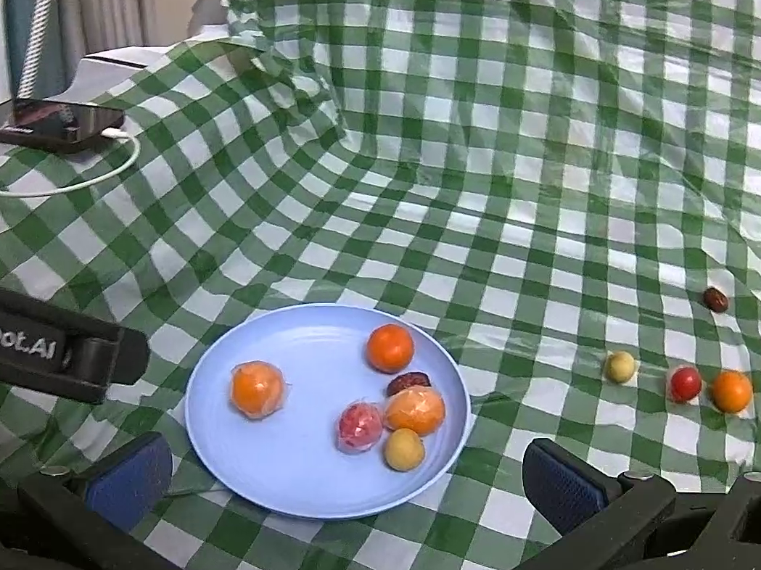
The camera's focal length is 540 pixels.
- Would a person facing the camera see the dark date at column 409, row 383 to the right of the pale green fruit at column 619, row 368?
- yes
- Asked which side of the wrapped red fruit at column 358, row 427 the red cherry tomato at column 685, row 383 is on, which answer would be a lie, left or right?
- left
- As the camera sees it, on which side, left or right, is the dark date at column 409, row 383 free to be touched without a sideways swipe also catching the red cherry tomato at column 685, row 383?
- left
